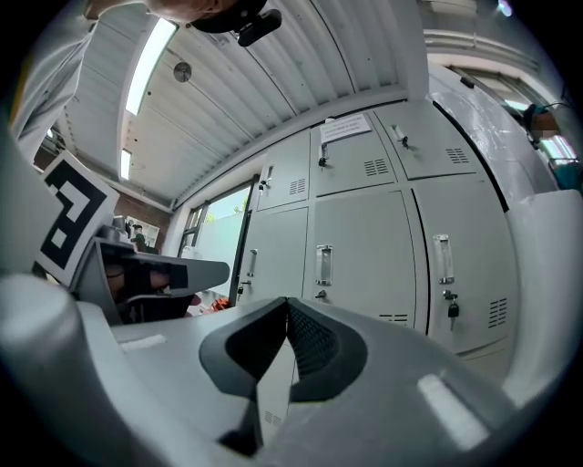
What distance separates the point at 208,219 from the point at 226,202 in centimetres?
65.7

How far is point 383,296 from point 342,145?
529 millimetres

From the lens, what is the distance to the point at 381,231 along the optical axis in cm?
31.5

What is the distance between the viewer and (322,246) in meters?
0.39

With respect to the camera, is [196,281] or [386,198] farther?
[386,198]

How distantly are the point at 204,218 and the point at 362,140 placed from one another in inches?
128.07

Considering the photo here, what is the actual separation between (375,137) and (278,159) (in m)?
0.46

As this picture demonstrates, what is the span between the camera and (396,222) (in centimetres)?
29.8

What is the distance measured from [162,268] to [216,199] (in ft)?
10.28

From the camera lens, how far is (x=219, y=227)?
227.5 cm

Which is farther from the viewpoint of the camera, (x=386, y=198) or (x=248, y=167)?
(x=248, y=167)

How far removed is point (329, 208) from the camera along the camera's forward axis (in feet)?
1.38

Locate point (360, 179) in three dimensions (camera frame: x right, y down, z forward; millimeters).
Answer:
(225, -162, 391)

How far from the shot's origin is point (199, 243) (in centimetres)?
256.6

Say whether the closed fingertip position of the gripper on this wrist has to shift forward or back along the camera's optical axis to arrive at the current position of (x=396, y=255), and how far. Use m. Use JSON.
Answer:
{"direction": "forward", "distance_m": 0.170}

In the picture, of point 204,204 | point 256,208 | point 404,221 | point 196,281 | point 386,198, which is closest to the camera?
point 196,281

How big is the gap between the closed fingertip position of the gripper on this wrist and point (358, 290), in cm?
27.7

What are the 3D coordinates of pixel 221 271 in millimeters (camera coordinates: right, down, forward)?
(-67, 41, 127)

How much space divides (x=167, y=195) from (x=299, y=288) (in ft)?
15.76

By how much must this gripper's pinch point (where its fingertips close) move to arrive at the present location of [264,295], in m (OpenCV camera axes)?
(-0.075, 0.165, 0.331)

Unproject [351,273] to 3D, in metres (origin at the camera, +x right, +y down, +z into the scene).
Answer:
(0.158, 0.107, 0.323)

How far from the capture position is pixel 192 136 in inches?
62.84

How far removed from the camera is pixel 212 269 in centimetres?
11.7

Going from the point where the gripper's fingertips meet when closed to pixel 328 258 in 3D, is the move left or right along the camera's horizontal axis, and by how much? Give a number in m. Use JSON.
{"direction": "right", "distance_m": 0.116}

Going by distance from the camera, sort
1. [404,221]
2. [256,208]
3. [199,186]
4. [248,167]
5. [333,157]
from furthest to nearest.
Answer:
[199,186] > [248,167] > [256,208] > [333,157] > [404,221]

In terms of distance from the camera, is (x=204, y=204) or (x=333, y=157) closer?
(x=333, y=157)

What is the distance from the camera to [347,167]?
1.411ft
